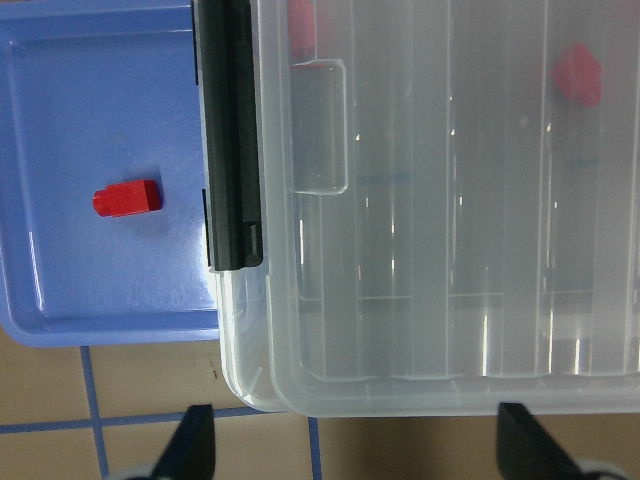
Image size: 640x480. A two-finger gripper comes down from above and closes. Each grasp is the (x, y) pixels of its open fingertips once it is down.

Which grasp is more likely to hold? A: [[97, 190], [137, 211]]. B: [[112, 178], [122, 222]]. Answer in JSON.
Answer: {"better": "B", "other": "finger_hits_object"}

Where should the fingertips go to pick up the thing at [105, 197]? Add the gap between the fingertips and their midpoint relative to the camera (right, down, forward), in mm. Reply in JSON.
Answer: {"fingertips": [[123, 173], [133, 224]], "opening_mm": 52, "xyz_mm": [-198, -41, 469]}

